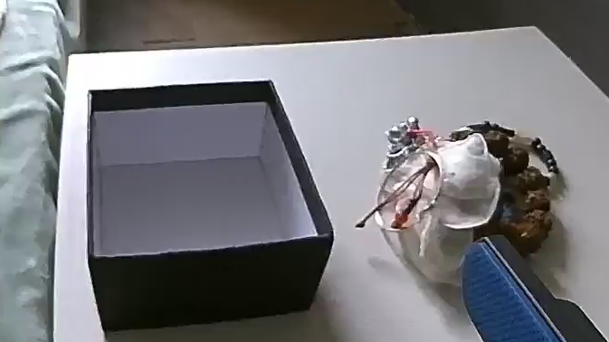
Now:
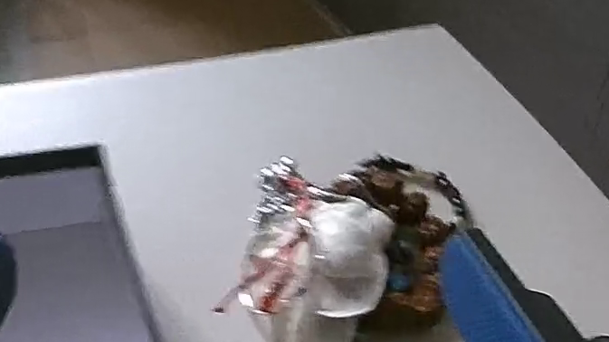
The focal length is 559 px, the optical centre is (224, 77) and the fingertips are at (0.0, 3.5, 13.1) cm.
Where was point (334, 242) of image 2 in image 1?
[458, 167]
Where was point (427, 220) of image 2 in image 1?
[528, 169]
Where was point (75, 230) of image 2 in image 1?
[232, 161]
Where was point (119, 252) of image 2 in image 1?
[288, 161]
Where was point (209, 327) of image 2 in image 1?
[351, 238]
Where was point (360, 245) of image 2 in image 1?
[480, 170]
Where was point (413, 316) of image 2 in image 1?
[518, 240]
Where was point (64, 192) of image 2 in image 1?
[233, 122]
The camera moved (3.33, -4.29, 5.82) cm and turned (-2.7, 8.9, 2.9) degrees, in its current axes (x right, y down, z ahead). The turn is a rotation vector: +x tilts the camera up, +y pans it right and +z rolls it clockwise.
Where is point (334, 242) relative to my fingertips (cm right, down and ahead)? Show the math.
Same point in image 1: (458, 167)
Lens distortion: large, but it has little effect on this depth
Without the rotation = (458, 167) rotated by (2.7, -8.9, -2.9) degrees = (364, 127)
Disparity in y = 127 − 242 = -115 px
Pixels from centre = 127 − 77 = 50 px
Depth = (focal length × move down − pixels from centre × move ahead) ÷ disparity = (559 × (-4.29) − 50 × 5.82) ÷ (-115) = (-2398.11 − 291) ÷ (-115) = -2689.11 ÷ (-115) = 23.4 cm
Right of the camera ≈ 4.8 cm
Down from the camera ≈ 7.2 cm
From the fingertips = (right, down, depth) − fingertips = (4.8, 7.2, 23.4) − (0.0, 3.5, 13.1) = (4.8, 3.7, 10.3) cm
Between the fingers? no
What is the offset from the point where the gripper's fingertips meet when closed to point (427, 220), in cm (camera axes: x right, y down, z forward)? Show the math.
Same point in image 1: (528, 169)
Lens distortion: large, but it has little effect on this depth
Without the rotation = (528, 169) rotated by (2.7, -8.9, -2.9) degrees = (425, 125)
Disparity in y = 125 − 220 = -95 px
Pixels from centre = 125 − 77 = 48 px
Depth = (focal length × move down − pixels from centre × move ahead) ÷ disparity = (559 × (-4.29) − 48 × 5.82) ÷ (-95) = (-2398.11 − 279.36) ÷ (-95) = -2677.47 ÷ (-95) = 28.2 cm
Right of the camera ≈ 11.0 cm
Down from the camera ≈ 7.8 cm
From the fingertips = (right, down, depth) − fingertips = (11.0, 7.8, 28.2) − (0.0, 3.5, 13.1) = (11.0, 4.3, 15.1) cm
Between the fingers? no
